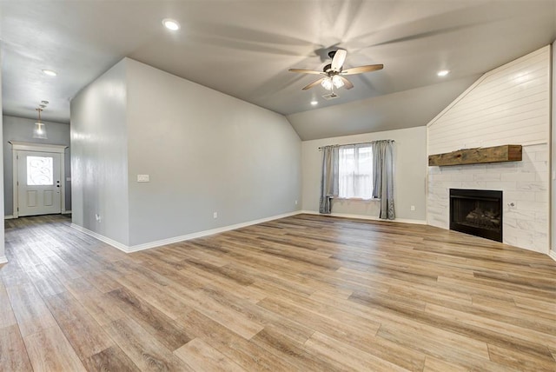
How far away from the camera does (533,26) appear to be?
111 inches

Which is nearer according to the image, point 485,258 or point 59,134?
point 485,258

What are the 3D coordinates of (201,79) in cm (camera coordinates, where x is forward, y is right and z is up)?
(421, -143, 198)

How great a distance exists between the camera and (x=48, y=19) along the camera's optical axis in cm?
262

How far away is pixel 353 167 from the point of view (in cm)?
676

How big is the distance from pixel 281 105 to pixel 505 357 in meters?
5.57

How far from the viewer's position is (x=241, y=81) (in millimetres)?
4297

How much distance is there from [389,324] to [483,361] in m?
0.53

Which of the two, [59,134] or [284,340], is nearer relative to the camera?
[284,340]

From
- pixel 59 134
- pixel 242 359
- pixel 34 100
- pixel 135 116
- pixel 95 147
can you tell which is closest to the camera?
pixel 242 359

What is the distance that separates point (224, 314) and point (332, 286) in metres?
1.12

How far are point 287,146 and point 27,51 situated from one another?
17.8 ft

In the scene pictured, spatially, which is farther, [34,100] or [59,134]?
[59,134]

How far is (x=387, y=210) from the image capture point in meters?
6.12

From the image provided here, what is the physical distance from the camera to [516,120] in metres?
3.69

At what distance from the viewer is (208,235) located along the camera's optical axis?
450 centimetres

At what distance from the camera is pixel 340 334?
1.63 metres

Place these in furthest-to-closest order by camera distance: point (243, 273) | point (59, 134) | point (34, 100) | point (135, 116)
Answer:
point (59, 134) > point (34, 100) > point (135, 116) > point (243, 273)

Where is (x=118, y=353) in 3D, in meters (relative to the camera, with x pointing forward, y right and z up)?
(1.46, -1.02, -1.07)

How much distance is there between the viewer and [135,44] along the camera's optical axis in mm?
3119

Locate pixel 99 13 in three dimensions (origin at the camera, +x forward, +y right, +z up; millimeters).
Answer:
(2525, -1986, 1919)

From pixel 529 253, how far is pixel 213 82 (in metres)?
5.86

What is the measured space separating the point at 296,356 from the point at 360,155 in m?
6.03
